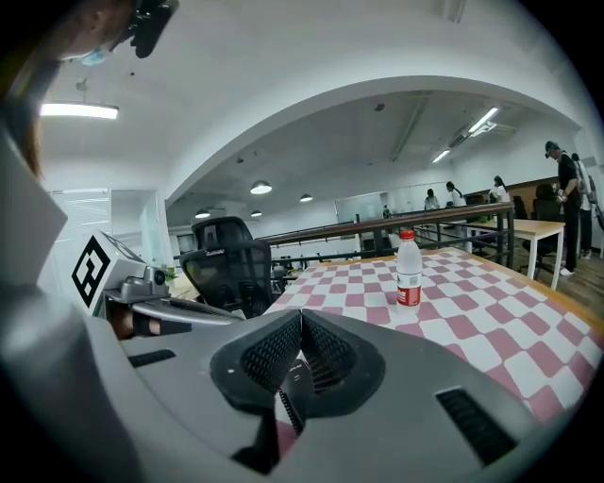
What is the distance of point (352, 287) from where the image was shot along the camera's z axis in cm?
55.3

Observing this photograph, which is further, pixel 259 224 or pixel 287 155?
pixel 259 224

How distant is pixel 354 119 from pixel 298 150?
1597 mm

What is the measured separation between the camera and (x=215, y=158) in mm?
1497

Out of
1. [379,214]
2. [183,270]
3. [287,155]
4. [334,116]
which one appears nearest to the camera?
[183,270]

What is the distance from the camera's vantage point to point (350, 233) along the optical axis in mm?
1031

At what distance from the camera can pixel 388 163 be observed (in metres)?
4.273

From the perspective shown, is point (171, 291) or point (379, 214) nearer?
point (171, 291)

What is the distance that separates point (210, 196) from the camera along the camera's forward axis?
4700 mm

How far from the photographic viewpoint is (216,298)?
76.2 cm

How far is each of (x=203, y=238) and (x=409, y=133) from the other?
16.300 ft

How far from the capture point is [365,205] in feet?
16.671

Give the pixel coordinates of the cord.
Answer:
[286,406]

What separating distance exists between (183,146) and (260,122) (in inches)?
68.66

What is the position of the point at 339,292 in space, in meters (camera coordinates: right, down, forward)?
(0.152, 0.204, 0.528)

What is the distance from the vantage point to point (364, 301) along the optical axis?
43.2cm

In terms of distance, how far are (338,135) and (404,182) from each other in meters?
3.083

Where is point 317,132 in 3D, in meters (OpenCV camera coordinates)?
(0.403, -2.531, 2.846)
